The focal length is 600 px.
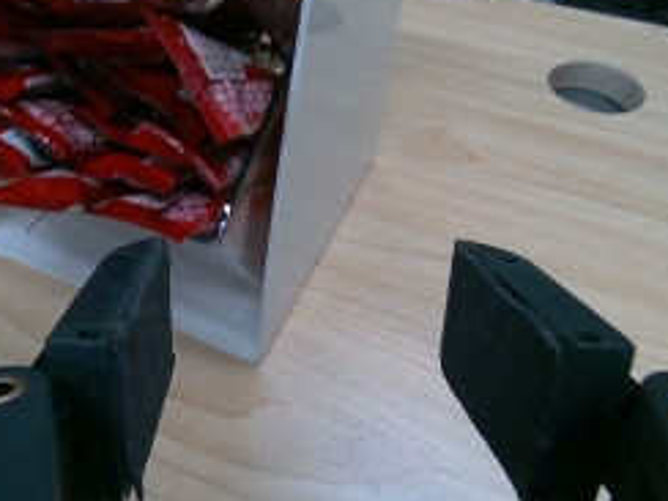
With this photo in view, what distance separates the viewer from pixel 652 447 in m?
0.069

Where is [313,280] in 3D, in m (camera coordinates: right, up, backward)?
(-0.009, -0.012, -0.240)

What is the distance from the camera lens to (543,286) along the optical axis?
0.295ft

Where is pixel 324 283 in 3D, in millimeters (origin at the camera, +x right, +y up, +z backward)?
(-5, -13, -240)

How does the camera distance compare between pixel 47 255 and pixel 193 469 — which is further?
pixel 47 255

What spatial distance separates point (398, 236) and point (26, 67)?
0.161 metres

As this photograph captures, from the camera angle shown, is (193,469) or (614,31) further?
(614,31)

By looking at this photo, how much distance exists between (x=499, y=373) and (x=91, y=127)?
4.60 inches

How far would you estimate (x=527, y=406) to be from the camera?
0.271ft

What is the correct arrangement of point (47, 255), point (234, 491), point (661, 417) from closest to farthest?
point (661, 417) < point (234, 491) < point (47, 255)

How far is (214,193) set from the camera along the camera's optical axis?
15.3 cm

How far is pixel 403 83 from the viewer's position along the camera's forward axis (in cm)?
33.6

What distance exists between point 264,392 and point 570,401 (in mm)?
142

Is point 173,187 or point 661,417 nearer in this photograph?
point 661,417

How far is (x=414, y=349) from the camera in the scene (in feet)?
0.731

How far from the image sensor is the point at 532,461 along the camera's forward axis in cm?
8.2

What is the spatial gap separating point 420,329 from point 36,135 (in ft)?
0.492

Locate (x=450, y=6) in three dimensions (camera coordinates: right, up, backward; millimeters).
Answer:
(73, 156, -396)

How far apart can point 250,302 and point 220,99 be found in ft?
0.386

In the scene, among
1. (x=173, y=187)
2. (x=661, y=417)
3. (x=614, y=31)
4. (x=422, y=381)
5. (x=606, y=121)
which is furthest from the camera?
(x=614, y=31)

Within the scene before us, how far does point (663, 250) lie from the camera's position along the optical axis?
0.266 meters

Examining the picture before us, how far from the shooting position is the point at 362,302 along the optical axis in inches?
9.24

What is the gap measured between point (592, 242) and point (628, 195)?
3.9 centimetres
